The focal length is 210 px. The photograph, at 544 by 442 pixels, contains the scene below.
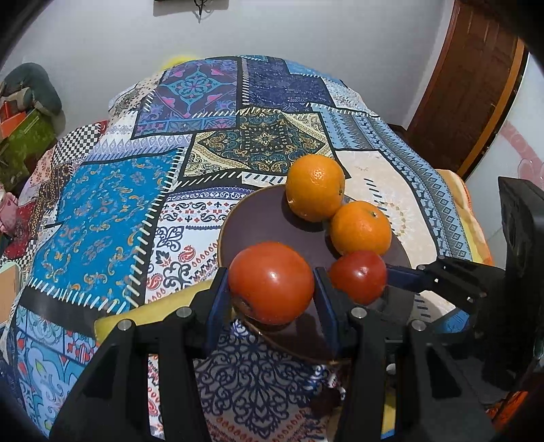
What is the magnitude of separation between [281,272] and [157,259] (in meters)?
0.125

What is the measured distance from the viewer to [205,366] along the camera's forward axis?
0.117 metres

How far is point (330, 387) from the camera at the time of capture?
11.4cm

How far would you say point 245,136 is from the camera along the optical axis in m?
0.316

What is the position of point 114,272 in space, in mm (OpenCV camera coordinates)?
(-145, 48, 145)

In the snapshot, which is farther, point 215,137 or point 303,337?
point 215,137

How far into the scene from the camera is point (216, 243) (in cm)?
18.3

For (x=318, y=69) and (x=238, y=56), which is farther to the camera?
(x=318, y=69)

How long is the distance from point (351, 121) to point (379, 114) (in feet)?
5.606

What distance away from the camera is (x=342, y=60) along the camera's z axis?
1.119 metres

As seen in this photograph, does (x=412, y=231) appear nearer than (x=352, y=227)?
No

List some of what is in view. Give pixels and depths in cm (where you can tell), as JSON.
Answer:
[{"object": "yellow-green cylinder", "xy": [150, 313], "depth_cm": 11.4}, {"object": "brown door", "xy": [476, 85]}]

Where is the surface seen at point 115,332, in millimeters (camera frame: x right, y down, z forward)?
(-61, 44, 55)

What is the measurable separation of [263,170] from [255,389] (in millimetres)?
236

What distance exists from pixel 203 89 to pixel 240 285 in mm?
415

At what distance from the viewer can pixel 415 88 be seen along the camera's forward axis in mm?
1405

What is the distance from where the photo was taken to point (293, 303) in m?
0.092

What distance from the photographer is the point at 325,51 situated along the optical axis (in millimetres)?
1045
